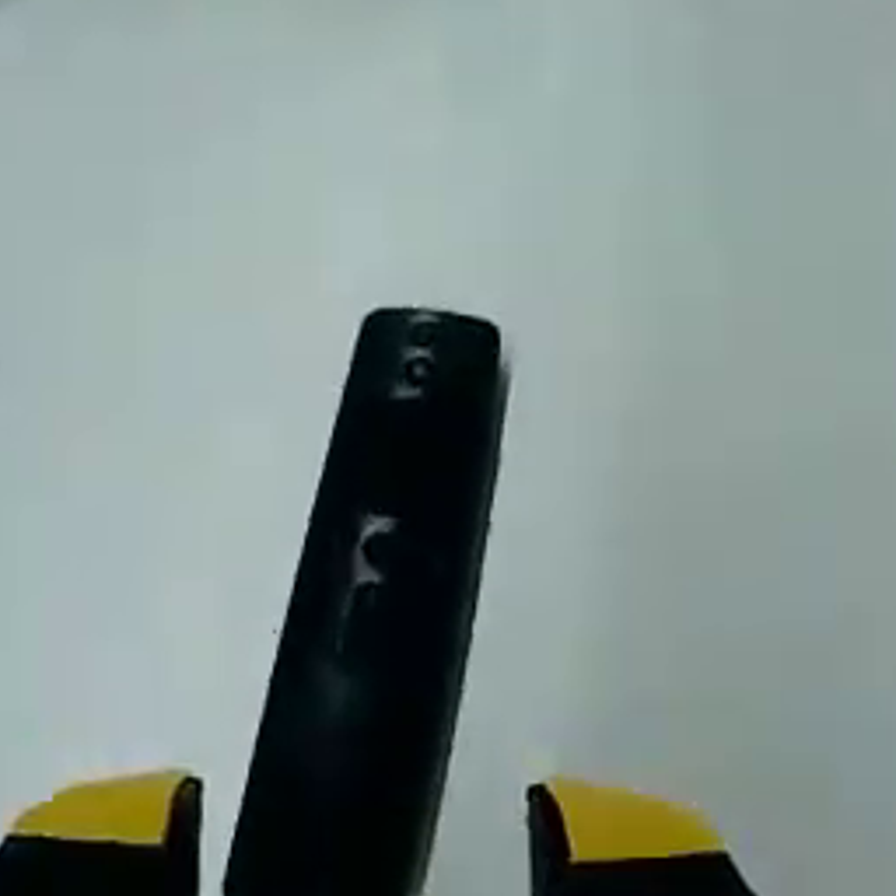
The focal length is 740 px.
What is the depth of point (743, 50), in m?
0.264
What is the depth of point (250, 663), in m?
0.163
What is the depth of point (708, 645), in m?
0.155
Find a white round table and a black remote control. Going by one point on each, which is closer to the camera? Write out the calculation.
White round table: pixel (859, 425), depth: about 17.8 cm
Black remote control: pixel (379, 617), depth: about 15.7 cm
Depths: 15.7 < 17.8
Answer: black remote control
